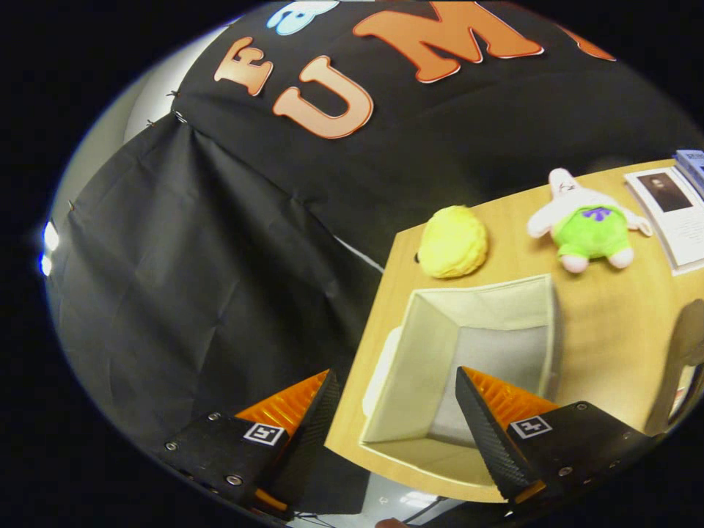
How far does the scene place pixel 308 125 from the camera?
0.664 m

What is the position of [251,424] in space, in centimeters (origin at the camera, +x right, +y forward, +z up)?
(-4.6, 7.2, -7.4)

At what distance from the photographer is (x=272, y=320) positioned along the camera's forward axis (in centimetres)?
83.2

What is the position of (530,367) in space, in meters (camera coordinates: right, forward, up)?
(0.262, 0.256, -0.181)

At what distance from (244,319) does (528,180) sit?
1.040 m

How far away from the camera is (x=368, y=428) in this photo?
231 mm

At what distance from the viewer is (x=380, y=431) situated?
0.240 metres

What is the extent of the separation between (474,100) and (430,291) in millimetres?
543

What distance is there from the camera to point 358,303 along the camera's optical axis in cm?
105.8

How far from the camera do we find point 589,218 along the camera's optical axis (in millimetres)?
213

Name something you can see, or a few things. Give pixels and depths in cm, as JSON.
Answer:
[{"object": "storage box", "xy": [475, 353], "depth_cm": 34.8}]

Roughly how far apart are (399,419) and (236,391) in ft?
2.218

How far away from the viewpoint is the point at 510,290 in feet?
0.737

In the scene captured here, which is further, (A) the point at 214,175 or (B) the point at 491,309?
(A) the point at 214,175

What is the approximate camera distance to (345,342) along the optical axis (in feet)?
3.207

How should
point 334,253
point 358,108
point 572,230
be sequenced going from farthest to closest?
point 334,253 > point 358,108 > point 572,230

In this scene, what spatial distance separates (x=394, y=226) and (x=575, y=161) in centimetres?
73.3

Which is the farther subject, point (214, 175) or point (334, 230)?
point (334, 230)
